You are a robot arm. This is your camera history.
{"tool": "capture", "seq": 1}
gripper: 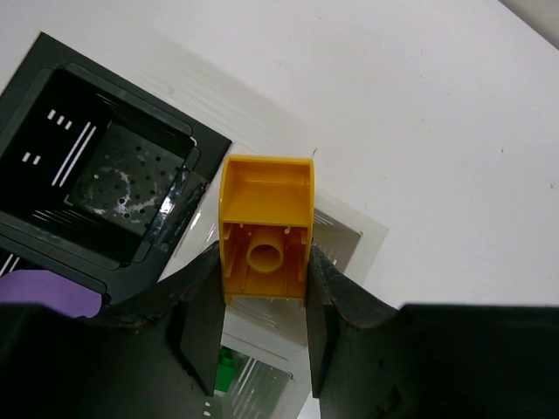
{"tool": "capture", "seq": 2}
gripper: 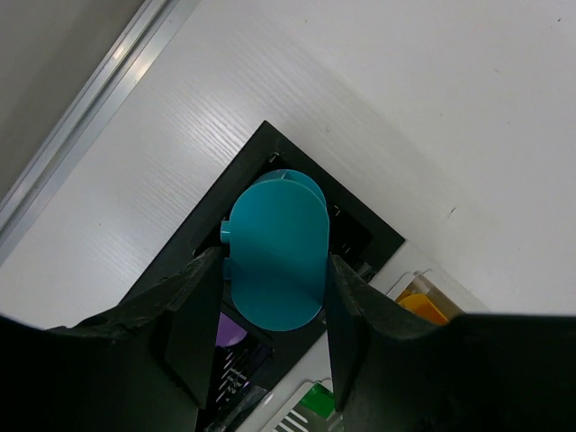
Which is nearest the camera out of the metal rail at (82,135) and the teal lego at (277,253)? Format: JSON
{"answer": "teal lego"}
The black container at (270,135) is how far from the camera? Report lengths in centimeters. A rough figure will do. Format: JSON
{"answer_cm": 19}
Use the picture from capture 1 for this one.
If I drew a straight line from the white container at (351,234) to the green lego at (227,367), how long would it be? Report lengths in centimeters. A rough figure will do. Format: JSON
{"answer_cm": 14}
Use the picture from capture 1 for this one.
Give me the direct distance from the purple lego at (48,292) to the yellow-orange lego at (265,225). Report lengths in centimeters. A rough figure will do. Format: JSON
{"answer_cm": 16}
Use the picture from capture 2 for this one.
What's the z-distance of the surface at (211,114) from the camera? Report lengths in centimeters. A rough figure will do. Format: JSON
{"answer_cm": 32}
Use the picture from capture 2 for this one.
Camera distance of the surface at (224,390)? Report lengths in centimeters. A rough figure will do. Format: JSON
{"answer_cm": 24}
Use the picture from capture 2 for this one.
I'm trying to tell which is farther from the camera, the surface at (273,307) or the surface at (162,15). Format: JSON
{"answer": "surface at (162,15)"}
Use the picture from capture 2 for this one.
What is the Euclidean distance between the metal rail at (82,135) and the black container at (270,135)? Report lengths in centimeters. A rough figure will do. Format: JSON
{"answer_cm": 23}
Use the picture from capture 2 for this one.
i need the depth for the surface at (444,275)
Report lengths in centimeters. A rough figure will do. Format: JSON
{"answer_cm": 21}
